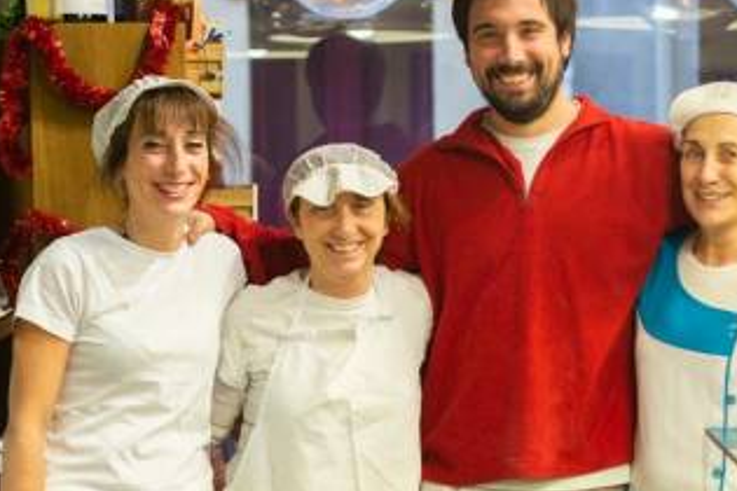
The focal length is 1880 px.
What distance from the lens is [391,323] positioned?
12.1 feet

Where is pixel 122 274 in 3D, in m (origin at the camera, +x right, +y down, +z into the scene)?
(-0.45, 0.05, 3.49)

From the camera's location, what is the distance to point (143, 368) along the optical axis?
3.44 meters

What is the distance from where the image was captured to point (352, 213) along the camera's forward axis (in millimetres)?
3556

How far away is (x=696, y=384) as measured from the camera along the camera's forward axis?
357 cm

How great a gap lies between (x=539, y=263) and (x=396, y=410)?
41 centimetres

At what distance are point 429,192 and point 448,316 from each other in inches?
10.7

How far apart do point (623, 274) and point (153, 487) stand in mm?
1023

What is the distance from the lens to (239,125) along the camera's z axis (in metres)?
8.52

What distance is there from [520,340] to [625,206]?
35cm

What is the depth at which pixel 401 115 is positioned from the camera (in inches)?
339

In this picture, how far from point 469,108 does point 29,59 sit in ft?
15.0

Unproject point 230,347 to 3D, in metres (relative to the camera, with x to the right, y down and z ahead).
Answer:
(-0.27, 0.20, 3.63)

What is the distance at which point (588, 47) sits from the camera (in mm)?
8592

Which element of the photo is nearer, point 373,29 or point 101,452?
point 101,452

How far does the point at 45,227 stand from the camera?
4.09 meters

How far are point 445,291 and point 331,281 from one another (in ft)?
0.91

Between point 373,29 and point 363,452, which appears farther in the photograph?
point 373,29

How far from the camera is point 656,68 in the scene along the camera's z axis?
28.0ft

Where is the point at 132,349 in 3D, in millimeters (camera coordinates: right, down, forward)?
(-430, 190, 3436)

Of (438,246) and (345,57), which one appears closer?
(438,246)
